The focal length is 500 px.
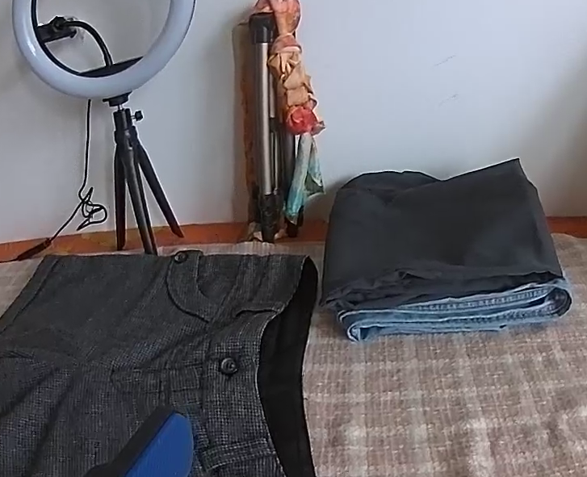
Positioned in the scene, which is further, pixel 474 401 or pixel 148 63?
pixel 148 63

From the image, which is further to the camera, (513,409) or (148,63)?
(148,63)

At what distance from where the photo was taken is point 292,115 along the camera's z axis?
0.586 metres

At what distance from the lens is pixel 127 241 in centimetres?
70.7

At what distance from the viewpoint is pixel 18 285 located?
634 millimetres

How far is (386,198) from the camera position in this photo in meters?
0.609

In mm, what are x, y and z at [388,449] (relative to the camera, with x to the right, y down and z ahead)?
(65, 153, 339)

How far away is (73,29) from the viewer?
59.3cm

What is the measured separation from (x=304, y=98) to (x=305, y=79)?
0.023 metres

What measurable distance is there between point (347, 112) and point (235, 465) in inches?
18.28

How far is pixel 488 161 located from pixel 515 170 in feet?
0.428

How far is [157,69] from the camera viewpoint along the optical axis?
0.566 metres

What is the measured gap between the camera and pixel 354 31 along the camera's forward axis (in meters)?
0.593

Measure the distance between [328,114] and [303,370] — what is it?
0.355 meters

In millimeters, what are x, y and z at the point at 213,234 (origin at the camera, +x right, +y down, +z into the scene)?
(-114, -6, 708)

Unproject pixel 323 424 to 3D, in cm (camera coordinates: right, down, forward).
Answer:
(2.0, 14.3, 36.9)

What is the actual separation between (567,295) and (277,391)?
28.3 cm

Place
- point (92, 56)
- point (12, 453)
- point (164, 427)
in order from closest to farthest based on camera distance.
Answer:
point (164, 427), point (12, 453), point (92, 56)

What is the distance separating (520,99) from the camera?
600 millimetres

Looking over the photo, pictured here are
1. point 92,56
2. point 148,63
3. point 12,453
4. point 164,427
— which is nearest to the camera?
point 164,427

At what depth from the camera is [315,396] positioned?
1.307 ft

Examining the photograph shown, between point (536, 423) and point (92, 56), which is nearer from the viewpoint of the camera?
point (536, 423)

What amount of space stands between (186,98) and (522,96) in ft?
1.478
